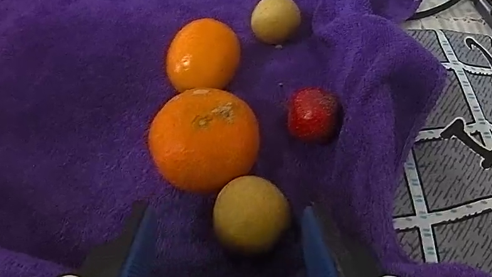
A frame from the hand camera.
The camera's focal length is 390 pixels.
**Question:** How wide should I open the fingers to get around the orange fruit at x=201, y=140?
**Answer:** ~4.0 cm

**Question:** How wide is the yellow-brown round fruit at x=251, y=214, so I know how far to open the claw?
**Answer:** ~2.5 cm

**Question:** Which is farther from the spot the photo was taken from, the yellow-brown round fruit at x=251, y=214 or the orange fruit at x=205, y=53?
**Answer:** The orange fruit

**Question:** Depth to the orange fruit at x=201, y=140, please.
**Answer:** ~13.3 cm

